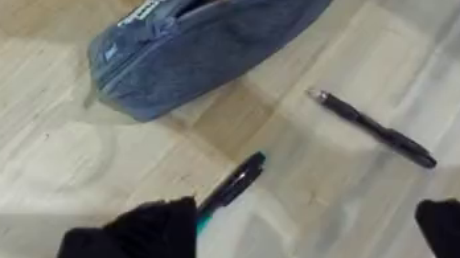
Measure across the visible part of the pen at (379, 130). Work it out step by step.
Physical span ≈ 13.7 cm
Opposite edges: (313, 91), (435, 164)
Apparent span = √((435 - 313)² + (164 - 91)²) = 142 px
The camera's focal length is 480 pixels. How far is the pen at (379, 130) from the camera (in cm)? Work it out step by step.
Depth = focal length × physical span / apparent span = 480 × 13.7 / 142 = 46.3 cm
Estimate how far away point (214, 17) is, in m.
0.321
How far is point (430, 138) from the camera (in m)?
0.472
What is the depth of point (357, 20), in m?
0.473
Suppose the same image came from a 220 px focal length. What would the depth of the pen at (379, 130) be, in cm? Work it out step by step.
Depth = focal length × physical span / apparent span = 220 × 13.7 / 142 = 21.2 cm
